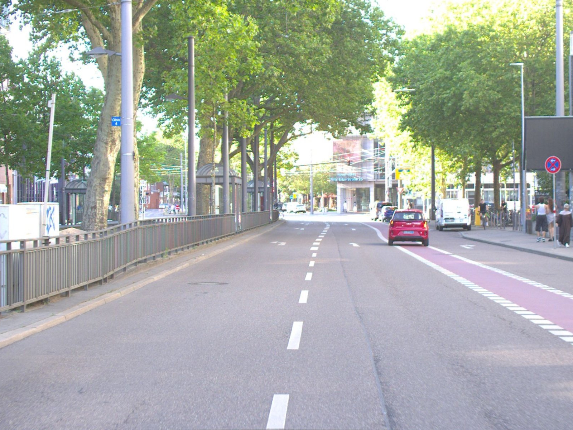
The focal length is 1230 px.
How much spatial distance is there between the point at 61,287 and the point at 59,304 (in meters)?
0.42

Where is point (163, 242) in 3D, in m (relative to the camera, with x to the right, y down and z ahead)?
(-2.86, 0.63, 28.42)

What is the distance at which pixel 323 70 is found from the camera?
56.7 m

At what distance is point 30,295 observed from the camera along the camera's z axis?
53.0 feet

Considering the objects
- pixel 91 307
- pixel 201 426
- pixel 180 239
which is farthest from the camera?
pixel 180 239

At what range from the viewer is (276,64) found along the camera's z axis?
5550 cm

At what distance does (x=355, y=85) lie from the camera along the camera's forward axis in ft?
207

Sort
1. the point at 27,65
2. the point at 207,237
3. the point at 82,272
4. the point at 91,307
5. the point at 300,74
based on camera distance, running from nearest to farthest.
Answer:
the point at 91,307 < the point at 82,272 < the point at 207,237 < the point at 300,74 < the point at 27,65

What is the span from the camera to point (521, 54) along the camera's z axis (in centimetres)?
7741

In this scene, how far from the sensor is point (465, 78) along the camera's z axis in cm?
7734

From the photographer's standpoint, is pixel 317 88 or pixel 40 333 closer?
pixel 40 333

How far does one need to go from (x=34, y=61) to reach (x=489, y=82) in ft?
93.4

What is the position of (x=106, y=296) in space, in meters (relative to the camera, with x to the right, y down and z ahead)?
(-2.81, 1.26, 19.08)

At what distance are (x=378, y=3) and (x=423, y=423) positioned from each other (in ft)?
173

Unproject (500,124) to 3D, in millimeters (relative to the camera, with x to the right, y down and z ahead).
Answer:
(13618, -5681, 78120)

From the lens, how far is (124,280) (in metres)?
22.5

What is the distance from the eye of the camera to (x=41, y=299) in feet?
54.6

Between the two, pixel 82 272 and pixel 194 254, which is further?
pixel 194 254

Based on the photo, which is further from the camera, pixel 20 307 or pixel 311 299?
pixel 311 299

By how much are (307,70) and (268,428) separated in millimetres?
49957

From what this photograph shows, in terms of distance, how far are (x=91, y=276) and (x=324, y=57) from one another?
38.0 meters

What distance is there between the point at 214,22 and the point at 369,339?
126 feet

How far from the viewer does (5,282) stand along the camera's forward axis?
14.8 m
